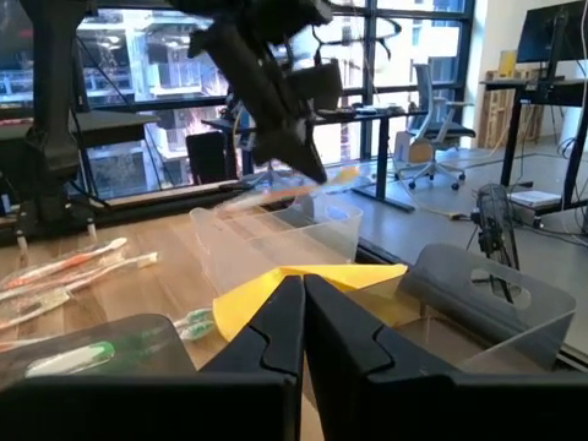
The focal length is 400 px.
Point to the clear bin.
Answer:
[275,233]

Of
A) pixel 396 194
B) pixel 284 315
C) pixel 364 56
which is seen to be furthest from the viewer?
pixel 364 56

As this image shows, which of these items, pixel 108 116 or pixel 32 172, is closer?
pixel 32 172

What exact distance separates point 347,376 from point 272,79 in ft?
1.309

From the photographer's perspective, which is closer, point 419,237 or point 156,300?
point 156,300

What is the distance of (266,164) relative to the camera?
1.324ft

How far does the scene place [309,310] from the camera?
0.085 metres

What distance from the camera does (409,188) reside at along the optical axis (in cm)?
404.0

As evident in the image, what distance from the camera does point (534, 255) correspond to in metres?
2.601

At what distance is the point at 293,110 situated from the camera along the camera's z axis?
43.7 cm

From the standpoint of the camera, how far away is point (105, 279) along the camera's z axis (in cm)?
51.0

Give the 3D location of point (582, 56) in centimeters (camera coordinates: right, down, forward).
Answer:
(183.8, -104.6, 262.5)

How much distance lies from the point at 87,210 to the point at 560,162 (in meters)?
4.951

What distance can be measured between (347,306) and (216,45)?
379 mm

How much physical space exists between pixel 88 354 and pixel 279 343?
0.795 feet

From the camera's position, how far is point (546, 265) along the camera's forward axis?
2470mm

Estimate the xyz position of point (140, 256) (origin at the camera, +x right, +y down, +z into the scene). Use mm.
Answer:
(-220, 52, 553)

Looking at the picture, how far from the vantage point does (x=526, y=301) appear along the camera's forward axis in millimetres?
345
